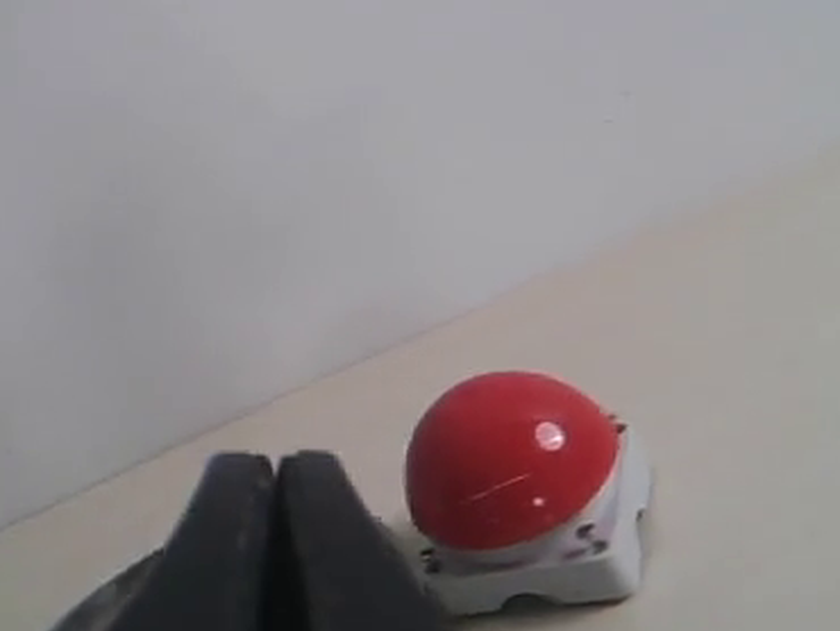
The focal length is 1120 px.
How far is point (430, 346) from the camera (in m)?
0.72
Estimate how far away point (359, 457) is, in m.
0.64
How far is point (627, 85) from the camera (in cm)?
66.3
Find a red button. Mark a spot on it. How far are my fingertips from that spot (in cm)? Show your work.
Where the fingertips would meet: pixel (263, 523), depth ≈ 12.0 cm
Red button: pixel (511, 450), depth ≈ 44.7 cm
Ahead = object depth - fingertip depth = 44.7 - 12.0 = 32.7 cm
Right of the fingertips ≈ 9.8 cm
Down from the fingertips ≈ 5.8 cm
Distance = sqrt(ahead^2 + right^2 + down^2) = sqrt(32.7^2 + 9.8^2 + 5.8^2) = 34.6 cm
